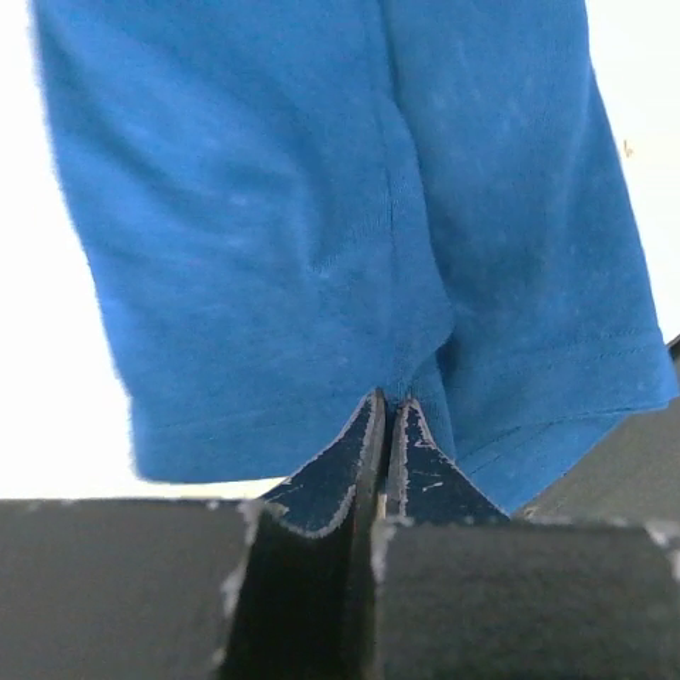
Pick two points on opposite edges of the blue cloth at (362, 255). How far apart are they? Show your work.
Actual size ≈ 18.3 cm
Opposite edges: (87, 255), (642, 255)
Apparent size = 642 − 87 = 555 px
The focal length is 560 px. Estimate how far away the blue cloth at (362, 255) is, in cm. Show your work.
Distance from the camera = focal length × actual size / apparent size = 560 × 18.3 / 555 = 18.5 cm
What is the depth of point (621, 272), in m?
0.20
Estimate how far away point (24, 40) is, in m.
0.16
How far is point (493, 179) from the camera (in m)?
0.19
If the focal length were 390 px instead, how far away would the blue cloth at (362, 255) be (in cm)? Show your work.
Distance from the camera = focal length × actual size / apparent size = 390 × 18.3 / 555 = 12.9 cm
